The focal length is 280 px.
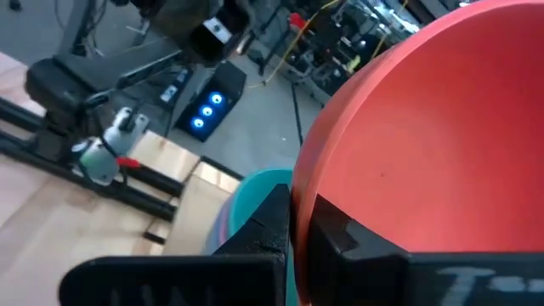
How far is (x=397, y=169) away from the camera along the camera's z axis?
0.463 feet

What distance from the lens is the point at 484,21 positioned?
100mm

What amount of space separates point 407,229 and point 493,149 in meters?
0.062

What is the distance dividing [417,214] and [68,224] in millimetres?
389

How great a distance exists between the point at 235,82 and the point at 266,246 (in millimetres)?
1693

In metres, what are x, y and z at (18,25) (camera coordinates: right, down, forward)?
(-1.450, -0.730, 1.586)

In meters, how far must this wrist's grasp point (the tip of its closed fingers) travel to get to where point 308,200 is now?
0.029

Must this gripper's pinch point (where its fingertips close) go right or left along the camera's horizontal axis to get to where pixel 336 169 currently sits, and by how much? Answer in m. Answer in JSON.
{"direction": "right", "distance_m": 0.019}

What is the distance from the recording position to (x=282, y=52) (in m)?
3.772

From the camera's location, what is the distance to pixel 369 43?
142.47 inches

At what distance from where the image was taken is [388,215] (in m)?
0.144

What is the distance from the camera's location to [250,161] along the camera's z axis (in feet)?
7.091

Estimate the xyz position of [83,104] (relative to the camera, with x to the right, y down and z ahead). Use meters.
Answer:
(-0.212, -0.054, 0.312)

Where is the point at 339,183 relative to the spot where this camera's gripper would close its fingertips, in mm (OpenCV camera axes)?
(21, -5, 16)

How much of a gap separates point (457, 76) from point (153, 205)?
413 mm

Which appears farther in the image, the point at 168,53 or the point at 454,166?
the point at 168,53

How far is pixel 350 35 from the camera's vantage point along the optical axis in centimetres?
356.3

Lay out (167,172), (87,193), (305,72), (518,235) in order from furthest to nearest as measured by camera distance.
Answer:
(305,72)
(167,172)
(87,193)
(518,235)

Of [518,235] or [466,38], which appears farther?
[518,235]

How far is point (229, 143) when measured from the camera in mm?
2136

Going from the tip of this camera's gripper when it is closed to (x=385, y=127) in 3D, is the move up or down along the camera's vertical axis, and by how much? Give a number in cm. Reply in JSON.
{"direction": "up", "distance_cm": 3.0}

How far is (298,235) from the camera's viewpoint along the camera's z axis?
0.268 feet

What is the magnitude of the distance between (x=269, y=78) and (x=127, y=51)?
354.2 centimetres

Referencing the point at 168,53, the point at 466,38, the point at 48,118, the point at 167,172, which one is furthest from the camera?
the point at 167,172

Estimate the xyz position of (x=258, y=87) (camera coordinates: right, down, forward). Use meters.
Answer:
(-0.130, -0.783, 3.369)

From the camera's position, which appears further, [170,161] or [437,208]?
[170,161]

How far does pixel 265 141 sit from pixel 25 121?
7.170 feet
